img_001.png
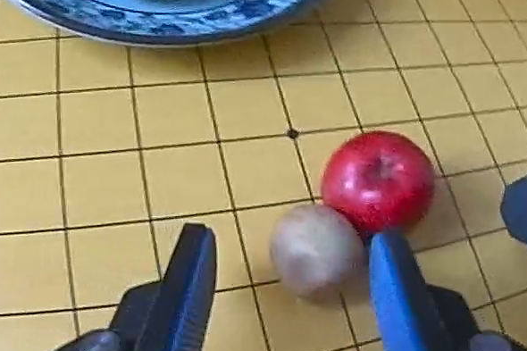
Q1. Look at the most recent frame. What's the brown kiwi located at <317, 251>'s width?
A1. 24 mm

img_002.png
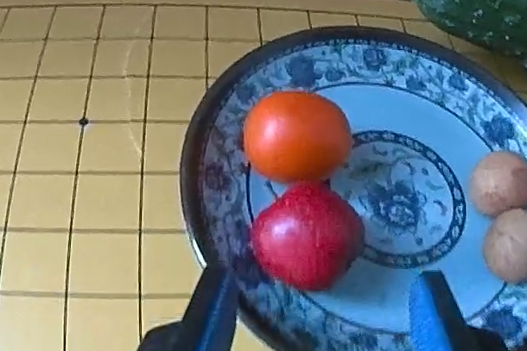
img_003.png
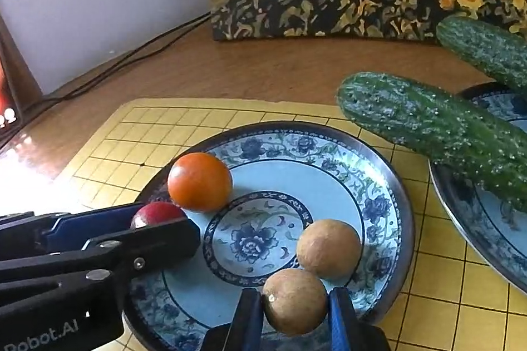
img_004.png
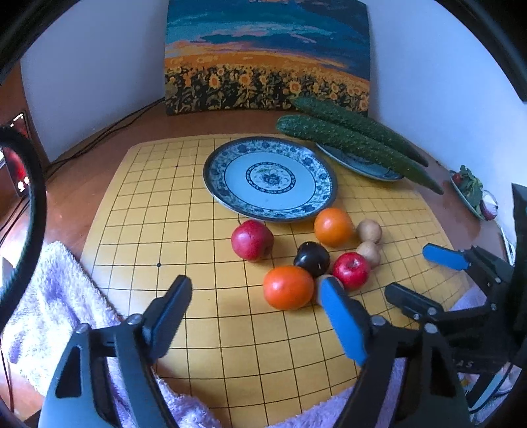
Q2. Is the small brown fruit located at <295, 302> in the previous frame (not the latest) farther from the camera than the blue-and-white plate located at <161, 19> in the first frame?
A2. no

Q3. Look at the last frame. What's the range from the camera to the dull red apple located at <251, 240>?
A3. 143 mm

